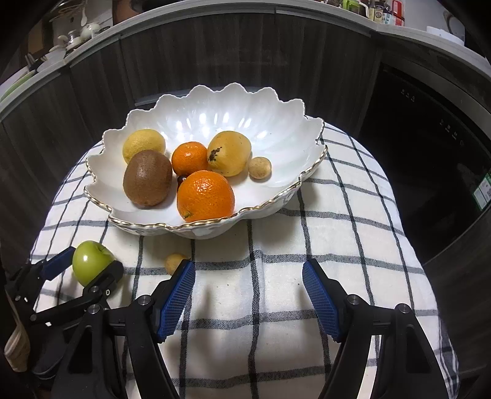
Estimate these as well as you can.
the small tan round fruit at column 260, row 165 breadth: 2.6 centimetres
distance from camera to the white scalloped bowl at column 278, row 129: 25.2 centimetres
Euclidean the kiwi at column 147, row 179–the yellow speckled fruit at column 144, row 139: 7.1 centimetres
